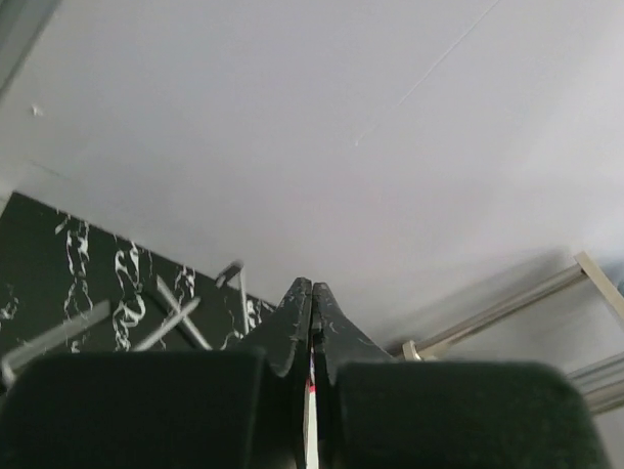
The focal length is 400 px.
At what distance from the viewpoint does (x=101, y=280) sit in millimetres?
359

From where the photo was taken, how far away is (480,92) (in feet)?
1.114

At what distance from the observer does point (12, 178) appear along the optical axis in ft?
1.110

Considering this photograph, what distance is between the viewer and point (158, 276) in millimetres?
411

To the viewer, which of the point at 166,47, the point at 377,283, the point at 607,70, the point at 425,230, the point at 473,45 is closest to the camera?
the point at 166,47

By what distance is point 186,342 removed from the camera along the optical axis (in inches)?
15.41

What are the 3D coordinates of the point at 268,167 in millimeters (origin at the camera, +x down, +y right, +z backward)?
(-62, -40, -370)

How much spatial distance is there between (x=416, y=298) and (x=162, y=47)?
459 millimetres

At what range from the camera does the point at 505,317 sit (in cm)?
57.7

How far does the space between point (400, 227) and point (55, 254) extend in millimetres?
343

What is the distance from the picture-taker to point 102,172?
34.9cm

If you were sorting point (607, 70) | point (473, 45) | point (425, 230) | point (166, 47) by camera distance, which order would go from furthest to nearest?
point (425, 230), point (607, 70), point (473, 45), point (166, 47)

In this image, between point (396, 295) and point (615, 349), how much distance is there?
2.302ft

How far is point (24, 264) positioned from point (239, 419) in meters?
0.357

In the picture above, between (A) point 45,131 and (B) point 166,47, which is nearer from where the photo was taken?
(B) point 166,47

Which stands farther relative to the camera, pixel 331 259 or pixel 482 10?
pixel 331 259

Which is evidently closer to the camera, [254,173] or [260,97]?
[260,97]

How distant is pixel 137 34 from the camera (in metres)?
0.272

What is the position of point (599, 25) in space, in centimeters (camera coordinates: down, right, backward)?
(-16.4, 22.5, -30.8)

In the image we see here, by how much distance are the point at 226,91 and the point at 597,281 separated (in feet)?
1.657

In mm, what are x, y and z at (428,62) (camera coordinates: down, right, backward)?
(-136, 92, -314)

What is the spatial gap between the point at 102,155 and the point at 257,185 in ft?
0.440

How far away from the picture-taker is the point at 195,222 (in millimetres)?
410
